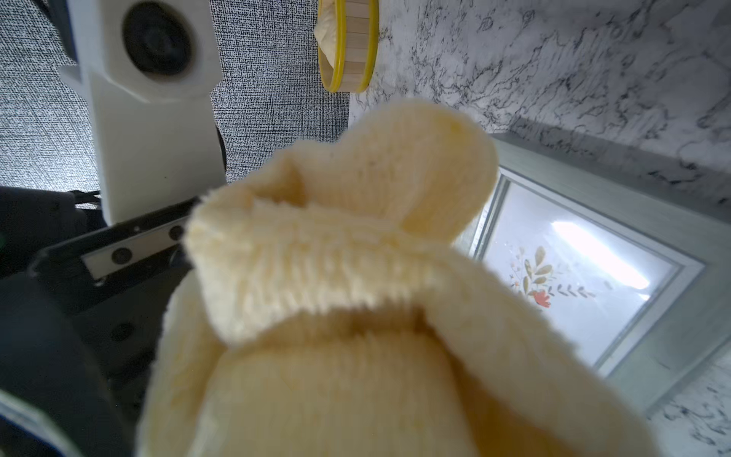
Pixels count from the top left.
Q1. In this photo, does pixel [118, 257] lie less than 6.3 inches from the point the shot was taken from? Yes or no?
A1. Yes.

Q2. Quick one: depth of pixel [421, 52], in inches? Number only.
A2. 12.0

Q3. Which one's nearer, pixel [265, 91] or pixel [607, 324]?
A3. pixel [607, 324]

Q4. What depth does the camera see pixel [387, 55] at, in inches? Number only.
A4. 15.3

